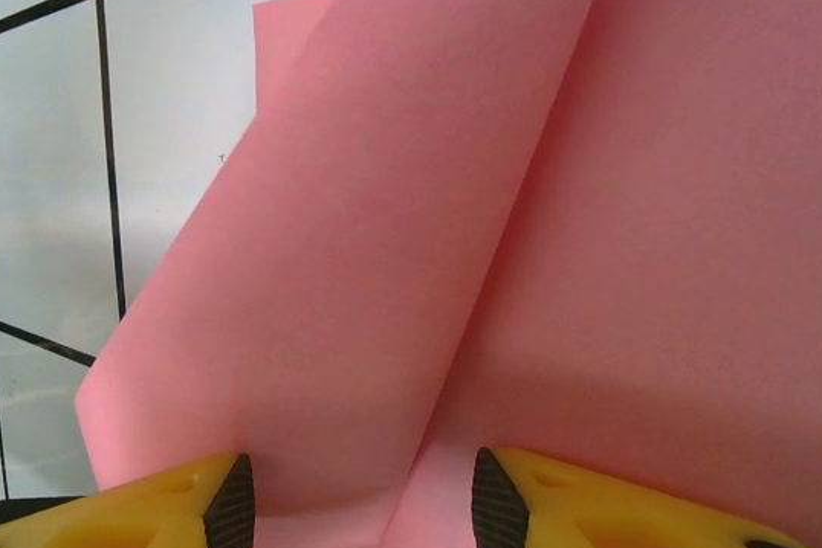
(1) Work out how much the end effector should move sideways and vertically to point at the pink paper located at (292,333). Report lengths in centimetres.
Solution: 1.0 centimetres to the left and 2.4 centimetres up, then it's aligned.
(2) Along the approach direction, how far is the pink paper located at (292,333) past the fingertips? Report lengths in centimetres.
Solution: Close to 0.5 centimetres.
